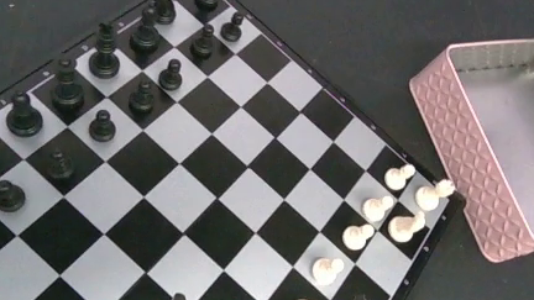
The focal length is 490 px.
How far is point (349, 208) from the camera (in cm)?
33.4
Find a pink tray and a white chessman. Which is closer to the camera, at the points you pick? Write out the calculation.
Pink tray: pixel (527, 127), depth ≈ 45.1 cm
White chessman: pixel (428, 195), depth ≈ 35.3 cm
Depths: 35.3 < 45.1
Closer to the camera: white chessman
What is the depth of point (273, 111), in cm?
34.6
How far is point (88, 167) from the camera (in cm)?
28.5
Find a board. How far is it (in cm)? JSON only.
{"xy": [219, 191], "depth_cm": 30.7}
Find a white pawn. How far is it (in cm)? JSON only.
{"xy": [325, 269], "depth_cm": 29.9}
